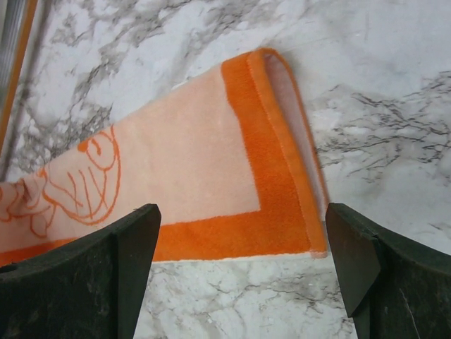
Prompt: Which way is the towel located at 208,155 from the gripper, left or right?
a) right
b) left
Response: b

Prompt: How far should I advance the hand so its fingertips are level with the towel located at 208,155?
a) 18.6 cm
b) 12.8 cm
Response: b

